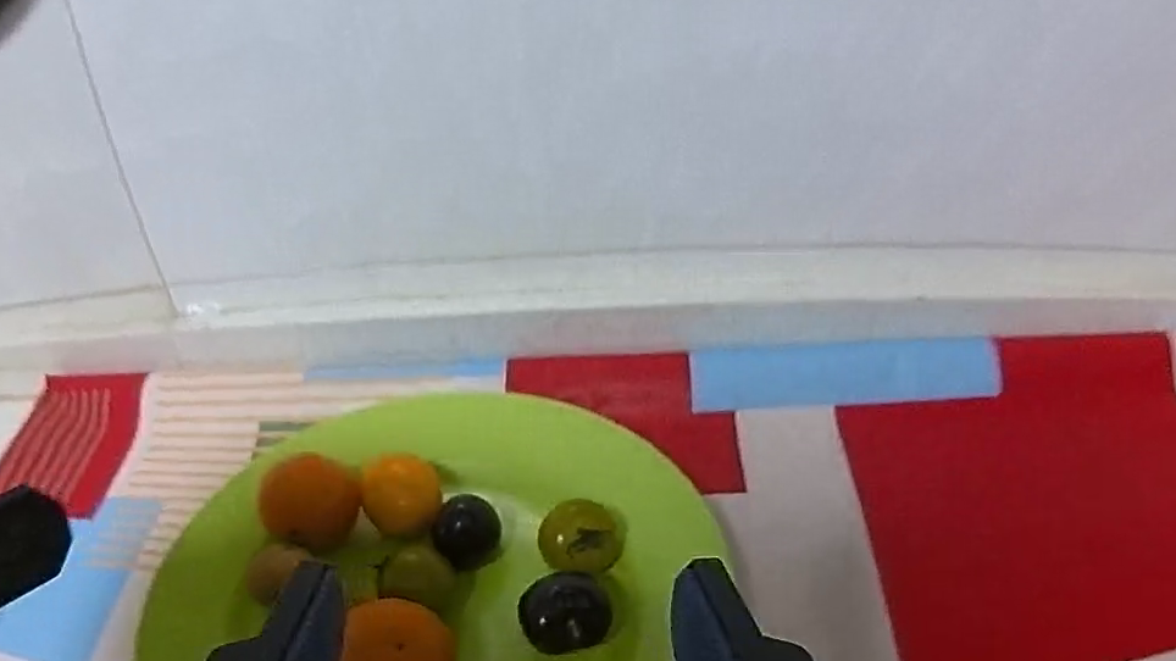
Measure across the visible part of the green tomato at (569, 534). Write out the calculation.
Actual size ~ 3.0 cm
Edge pixels: (538, 531), (622, 540)
Size in the image = sqrt((622 - 538)**2 + (540 - 531)**2) = 84 px
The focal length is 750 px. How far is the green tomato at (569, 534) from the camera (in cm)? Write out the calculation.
Distance from the camera = focal length * actual size / size in the image = 750 * 3.0 / 84 = 26.8 cm
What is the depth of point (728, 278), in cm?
33.4
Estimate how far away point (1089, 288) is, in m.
0.30
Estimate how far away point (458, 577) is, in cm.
27.6
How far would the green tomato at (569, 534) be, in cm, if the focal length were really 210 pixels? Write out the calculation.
Distance from the camera = focal length * actual size / size in the image = 210 * 3.0 / 84 = 7.5 cm
